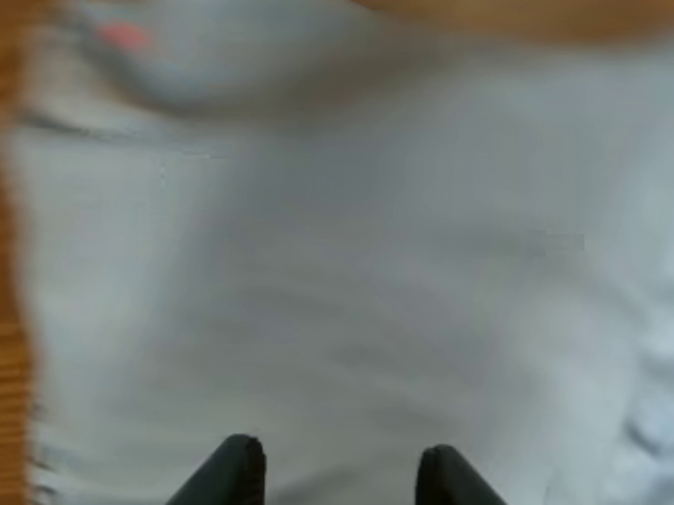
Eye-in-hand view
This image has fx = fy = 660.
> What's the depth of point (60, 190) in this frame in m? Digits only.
0.228
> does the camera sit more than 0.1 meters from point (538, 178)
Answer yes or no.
yes
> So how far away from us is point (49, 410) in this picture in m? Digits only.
0.256
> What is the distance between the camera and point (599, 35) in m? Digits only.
0.199
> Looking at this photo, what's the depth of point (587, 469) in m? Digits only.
0.242
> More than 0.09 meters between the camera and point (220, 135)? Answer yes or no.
yes
